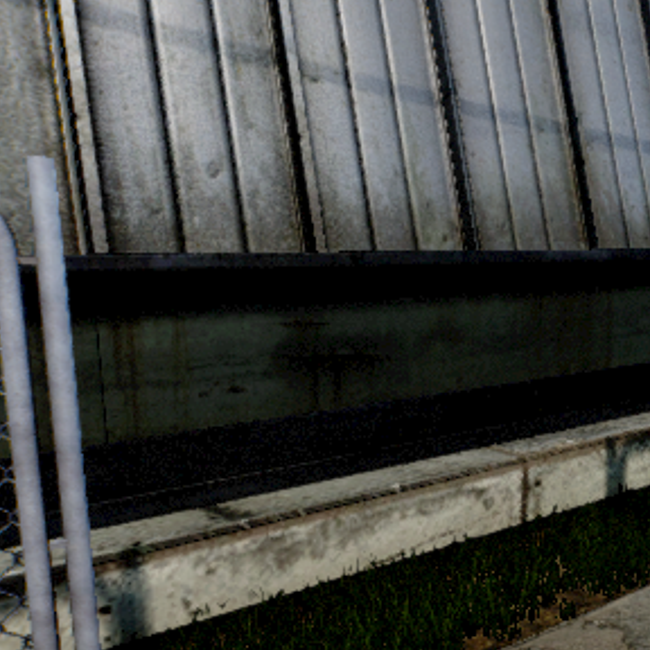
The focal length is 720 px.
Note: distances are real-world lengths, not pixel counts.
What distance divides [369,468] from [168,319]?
167cm

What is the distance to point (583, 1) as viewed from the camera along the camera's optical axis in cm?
710

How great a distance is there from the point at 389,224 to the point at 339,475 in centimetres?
194

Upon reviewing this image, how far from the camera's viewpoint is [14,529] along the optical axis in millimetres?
4190

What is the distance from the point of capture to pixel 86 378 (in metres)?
4.54

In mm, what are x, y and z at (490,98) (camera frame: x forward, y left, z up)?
(6287, -1474, 1958)

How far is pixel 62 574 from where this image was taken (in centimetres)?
373

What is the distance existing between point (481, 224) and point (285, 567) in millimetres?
3240

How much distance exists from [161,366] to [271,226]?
1.21m

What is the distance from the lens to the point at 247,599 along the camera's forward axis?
418 centimetres

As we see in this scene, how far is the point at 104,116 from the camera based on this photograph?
15.6 feet

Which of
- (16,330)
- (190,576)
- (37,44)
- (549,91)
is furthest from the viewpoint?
(549,91)

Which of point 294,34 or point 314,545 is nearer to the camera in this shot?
point 314,545

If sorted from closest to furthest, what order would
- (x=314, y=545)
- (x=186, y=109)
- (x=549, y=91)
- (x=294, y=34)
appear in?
(x=314, y=545) → (x=186, y=109) → (x=294, y=34) → (x=549, y=91)

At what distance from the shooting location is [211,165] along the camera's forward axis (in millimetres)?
5002

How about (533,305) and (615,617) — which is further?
(533,305)

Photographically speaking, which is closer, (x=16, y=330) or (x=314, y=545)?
(x=16, y=330)

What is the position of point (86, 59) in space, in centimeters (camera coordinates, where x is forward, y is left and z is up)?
(478, 141, 160)

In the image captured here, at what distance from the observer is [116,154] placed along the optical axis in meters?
4.74

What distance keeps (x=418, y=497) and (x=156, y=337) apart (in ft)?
6.47

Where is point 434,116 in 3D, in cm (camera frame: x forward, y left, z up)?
(596, -93, 169)

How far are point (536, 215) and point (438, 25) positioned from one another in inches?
69.2

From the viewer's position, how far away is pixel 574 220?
651cm
